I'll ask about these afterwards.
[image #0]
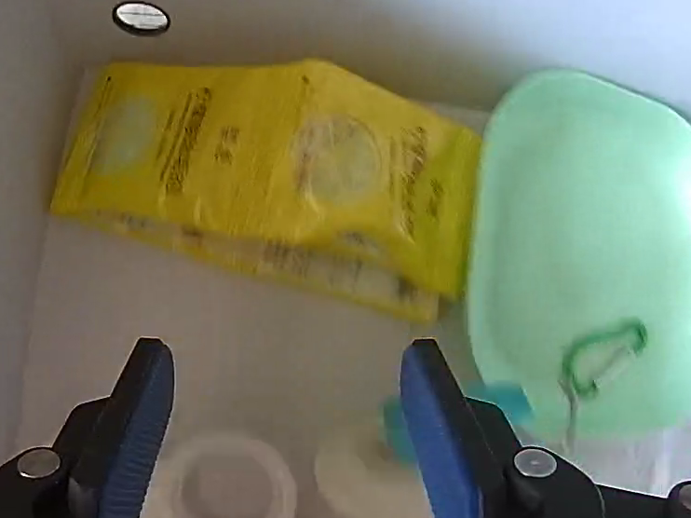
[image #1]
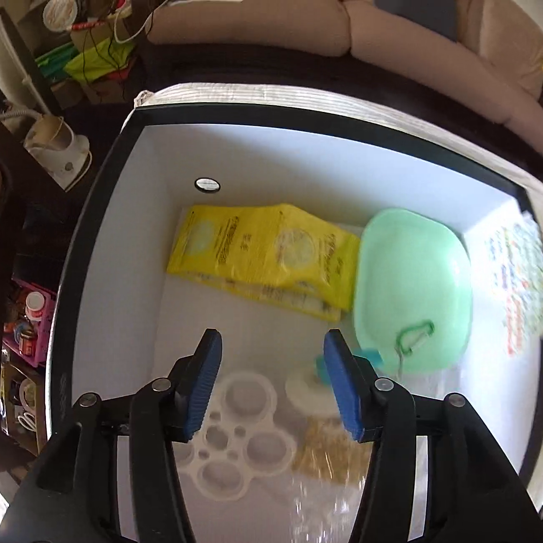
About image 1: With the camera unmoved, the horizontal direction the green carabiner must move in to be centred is left.
